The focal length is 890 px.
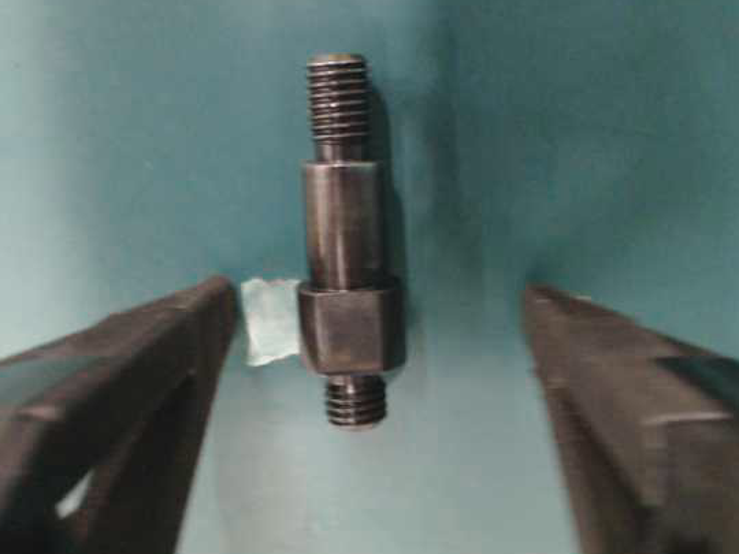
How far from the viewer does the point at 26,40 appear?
0.504ft

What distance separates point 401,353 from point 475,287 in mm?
19

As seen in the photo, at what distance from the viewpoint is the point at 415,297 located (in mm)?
165

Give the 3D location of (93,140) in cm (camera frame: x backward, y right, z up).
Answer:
(-15.8, -4.9, 2.4)

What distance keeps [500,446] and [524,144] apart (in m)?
0.059

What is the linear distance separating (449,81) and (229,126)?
0.129 ft

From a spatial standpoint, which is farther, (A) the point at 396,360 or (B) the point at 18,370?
(A) the point at 396,360

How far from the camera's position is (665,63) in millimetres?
154

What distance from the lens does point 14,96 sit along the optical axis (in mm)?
156

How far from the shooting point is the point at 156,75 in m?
0.155

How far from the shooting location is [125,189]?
16.0 centimetres

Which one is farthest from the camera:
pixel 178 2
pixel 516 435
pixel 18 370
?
pixel 516 435

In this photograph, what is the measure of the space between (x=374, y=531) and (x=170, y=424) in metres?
0.059

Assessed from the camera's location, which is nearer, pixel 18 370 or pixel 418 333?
pixel 18 370

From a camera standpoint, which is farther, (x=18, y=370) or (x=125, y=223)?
(x=125, y=223)

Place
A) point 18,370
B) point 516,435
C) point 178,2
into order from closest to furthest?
point 18,370
point 178,2
point 516,435

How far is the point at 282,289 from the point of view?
165mm

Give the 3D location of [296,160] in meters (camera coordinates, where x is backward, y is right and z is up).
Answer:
(-0.158, -0.013, 0.021)

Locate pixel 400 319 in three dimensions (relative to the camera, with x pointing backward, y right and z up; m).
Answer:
(-0.158, 0.005, -0.008)

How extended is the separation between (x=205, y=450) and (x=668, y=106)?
10.7 cm

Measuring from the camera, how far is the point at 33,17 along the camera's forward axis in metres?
0.153

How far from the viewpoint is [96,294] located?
6.51 inches

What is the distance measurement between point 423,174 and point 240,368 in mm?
50
